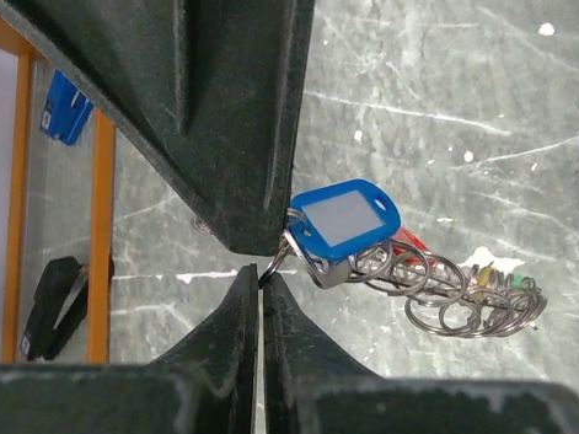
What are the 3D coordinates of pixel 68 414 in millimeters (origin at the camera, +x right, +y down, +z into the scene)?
(-15, 14, 32)

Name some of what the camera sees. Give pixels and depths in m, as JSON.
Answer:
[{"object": "blue-tagged key", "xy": [344, 217], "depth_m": 0.134}]

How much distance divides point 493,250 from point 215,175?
1.021 feet

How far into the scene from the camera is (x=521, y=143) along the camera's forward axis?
36.5cm

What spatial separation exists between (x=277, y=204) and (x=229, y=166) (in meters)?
0.014

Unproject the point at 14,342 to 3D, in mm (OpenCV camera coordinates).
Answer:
(-360, 164, 608)

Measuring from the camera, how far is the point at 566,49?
358mm

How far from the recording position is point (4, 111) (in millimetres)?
639

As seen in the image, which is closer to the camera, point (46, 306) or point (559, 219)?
point (559, 219)

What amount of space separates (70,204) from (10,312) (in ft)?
0.547

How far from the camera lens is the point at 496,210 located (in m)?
0.368

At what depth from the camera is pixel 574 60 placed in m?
0.355

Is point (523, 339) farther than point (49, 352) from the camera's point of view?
No

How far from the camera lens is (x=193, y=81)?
0.324 feet

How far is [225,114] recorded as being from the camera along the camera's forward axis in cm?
10.2

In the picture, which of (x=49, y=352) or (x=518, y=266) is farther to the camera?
(x=49, y=352)

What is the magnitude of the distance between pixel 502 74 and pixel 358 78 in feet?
0.386

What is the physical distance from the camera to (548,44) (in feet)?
1.194
